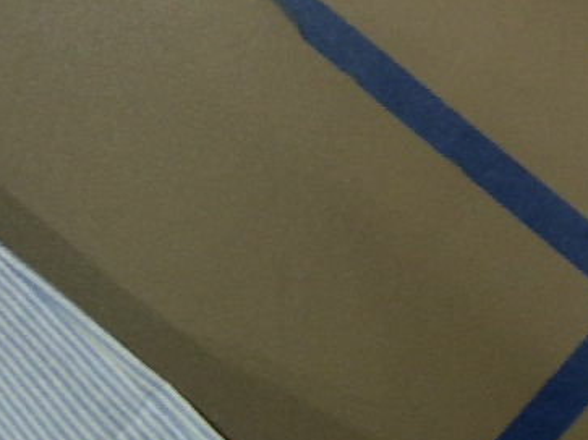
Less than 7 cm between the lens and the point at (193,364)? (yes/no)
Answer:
no
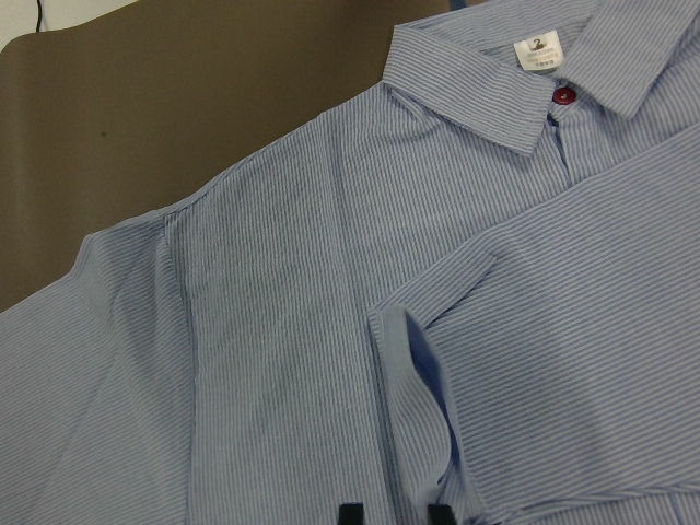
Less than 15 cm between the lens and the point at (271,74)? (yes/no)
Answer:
no
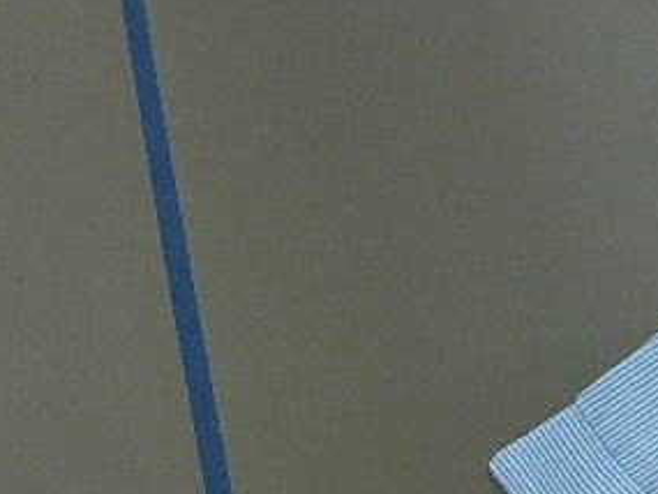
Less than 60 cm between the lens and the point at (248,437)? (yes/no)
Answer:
yes
